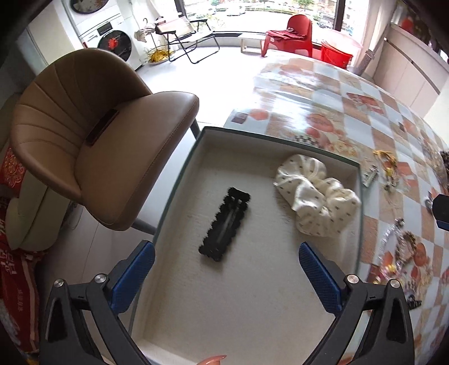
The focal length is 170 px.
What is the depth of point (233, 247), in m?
0.179
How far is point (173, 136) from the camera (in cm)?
44.3
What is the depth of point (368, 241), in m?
0.164
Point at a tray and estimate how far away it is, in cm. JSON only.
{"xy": [253, 307], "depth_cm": 15.2}
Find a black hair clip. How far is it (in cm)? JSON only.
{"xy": [222, 232], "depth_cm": 18.0}
